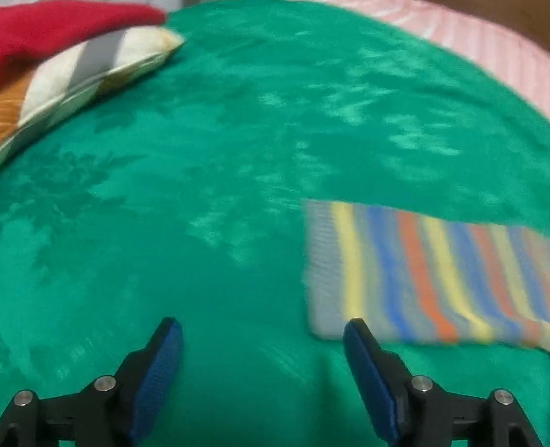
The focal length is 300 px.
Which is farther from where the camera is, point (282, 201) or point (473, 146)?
point (473, 146)

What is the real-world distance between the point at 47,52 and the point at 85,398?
12.76 inches

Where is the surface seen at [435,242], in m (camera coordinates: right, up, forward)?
(0.113, -0.011, 0.190)

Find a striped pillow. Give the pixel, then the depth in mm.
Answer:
(59, 84), 208 mm

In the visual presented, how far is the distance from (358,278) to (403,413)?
0.339ft

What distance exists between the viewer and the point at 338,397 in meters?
0.124

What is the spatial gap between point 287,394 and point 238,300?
0.054 meters

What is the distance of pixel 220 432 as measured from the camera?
0.106m

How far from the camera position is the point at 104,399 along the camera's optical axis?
0.060 metres

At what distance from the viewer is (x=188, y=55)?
0.349m

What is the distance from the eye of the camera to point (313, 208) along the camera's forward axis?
0.644ft

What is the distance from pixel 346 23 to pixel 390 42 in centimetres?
13.2

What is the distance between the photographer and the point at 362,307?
15.1 cm

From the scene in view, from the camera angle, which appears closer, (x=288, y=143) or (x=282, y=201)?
(x=282, y=201)

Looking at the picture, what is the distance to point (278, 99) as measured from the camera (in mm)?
286

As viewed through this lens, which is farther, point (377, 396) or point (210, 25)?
point (210, 25)

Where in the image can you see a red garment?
(34, 38)

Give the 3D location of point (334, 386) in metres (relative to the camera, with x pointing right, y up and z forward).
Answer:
(0.030, -0.077, 0.127)

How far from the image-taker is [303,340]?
0.141 metres
